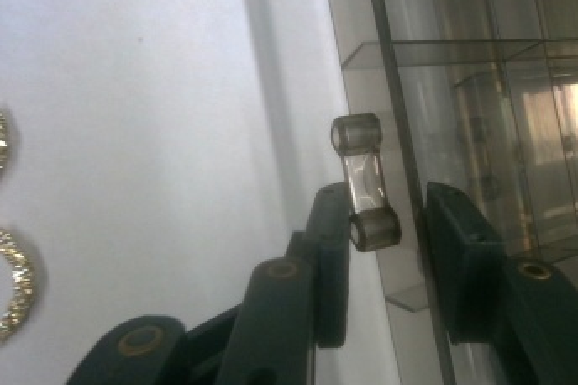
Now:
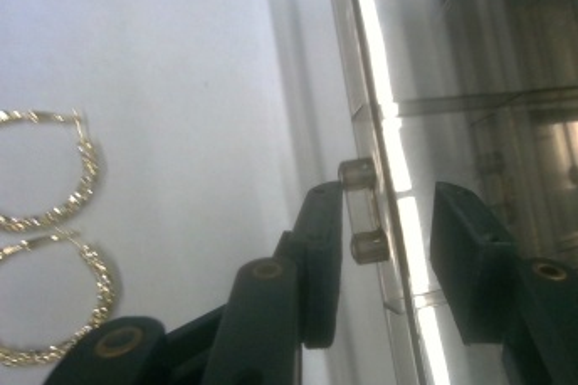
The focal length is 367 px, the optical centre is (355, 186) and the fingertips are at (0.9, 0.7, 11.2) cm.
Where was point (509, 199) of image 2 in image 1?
[494, 170]
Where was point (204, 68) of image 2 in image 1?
[138, 19]
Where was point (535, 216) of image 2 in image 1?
[522, 189]
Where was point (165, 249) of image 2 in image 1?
[97, 231]
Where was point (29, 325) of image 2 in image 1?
out of view
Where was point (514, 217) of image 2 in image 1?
[499, 191]
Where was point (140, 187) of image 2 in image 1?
[63, 160]
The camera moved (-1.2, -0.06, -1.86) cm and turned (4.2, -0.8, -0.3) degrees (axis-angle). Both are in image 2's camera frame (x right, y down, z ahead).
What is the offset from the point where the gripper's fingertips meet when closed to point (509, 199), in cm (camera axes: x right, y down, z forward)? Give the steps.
Same point in image 1: (494, 170)
Lens distortion: small
With the camera's turn undone = (494, 170) rotated by (-4.2, 0.8, 0.3) degrees = (500, 198)
Disparity in x = 500 - 509 = -9 px, too small to triangulate
Depth by eye ~ 17.3 cm
Right of the camera = (x - centre x) * depth / focal length = (509 - 355) * 17.3 / 367 = 7.3 cm
Down from the camera = (y - centre y) * depth / focal length = (199 - 186) * 17.3 / 367 = 0.6 cm
From the fingertips = (right, down, depth) - fingertips = (7.3, 0.6, 17.3) - (0.9, 0.7, 11.2) = (6.4, -0.1, 6.1) cm
Between the fingers? no
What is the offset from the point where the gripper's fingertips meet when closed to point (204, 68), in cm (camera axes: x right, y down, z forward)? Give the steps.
Same point in image 1: (138, 19)
Lens distortion: small
With the camera's turn undone = (138, 19) rotated by (-4.2, 0.8, 0.3) degrees = (152, 51)
Disparity in x = 152 - 204 = -52 px
Pixels from centre = 152 - 355 = -203 px
Depth = (focal length * move right - pixels from centre * move ahead) / disparity = (367 * (-1.2) - (-203) * (-1.86)) / (-52) = (-440.4 - 377.58) / (-52) = -817.98 / (-52) = 15.7 cm
Right of the camera = (x - centre x) * depth / focal length = (204 - 355) * 15.7 / 367 = -6.5 cm
Down from the camera = (y - centre y) * depth / focal length = (68 - 186) * 15.7 / 367 = -5.0 cm
From the fingertips = (right, down, depth) - fingertips = (-6.5, -5.0, 15.7) - (0.9, 0.7, 11.2) = (-7.4, -5.7, 4.5) cm
Between the fingers? no
